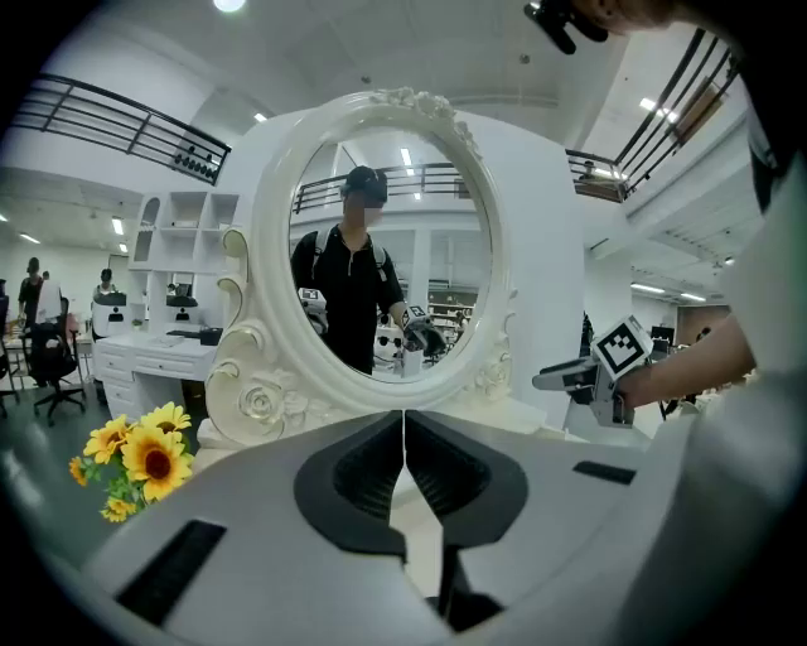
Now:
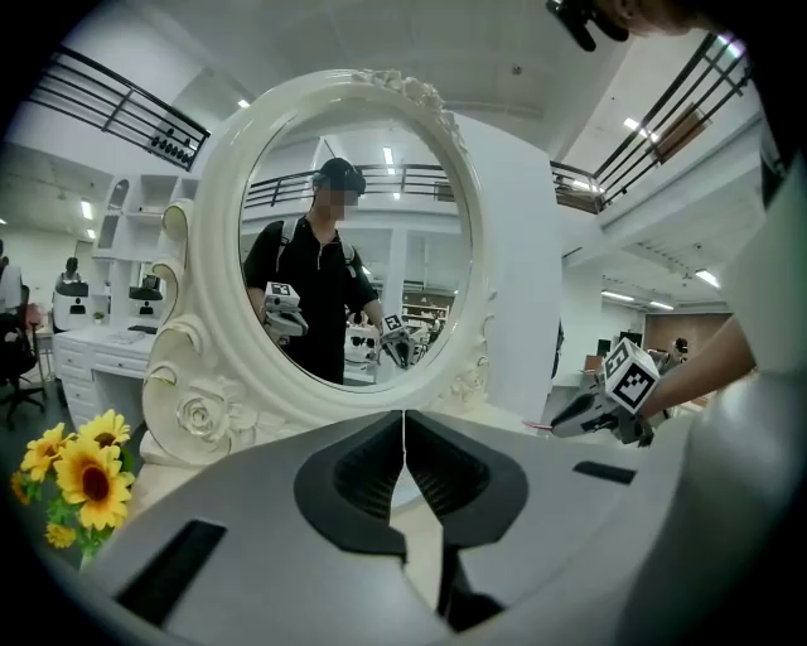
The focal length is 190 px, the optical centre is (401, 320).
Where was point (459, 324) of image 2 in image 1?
[482, 322]
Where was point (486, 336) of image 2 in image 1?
[507, 332]
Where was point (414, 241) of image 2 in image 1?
[437, 240]
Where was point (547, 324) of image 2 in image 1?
[572, 319]
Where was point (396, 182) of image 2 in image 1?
[416, 182]
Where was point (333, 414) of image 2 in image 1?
[373, 401]
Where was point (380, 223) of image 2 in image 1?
[403, 225]
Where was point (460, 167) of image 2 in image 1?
[476, 173]
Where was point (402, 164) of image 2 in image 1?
[421, 164]
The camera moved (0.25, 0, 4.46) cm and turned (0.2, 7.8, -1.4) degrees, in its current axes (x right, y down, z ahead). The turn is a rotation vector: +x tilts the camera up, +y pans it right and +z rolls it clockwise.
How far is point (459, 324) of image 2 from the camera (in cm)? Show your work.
Same point in image 1: (482, 322)
Lens distortion: small
Corrected for the turn = (482, 322) rotated by (-0.2, -7.8, 1.4) degrees = (453, 324)
Shift in x = 453 - 459 = -6 px, too small to triangulate
Depth ~ 42.1 cm
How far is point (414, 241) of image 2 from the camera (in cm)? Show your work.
Same point in image 1: (437, 240)
Lens distortion: small
Corrected for the turn = (437, 240) rotated by (-0.2, -7.8, 1.4) degrees = (413, 243)
Shift in y = 243 - 241 = 2 px, too small to triangulate
Depth ~ 282.4 cm
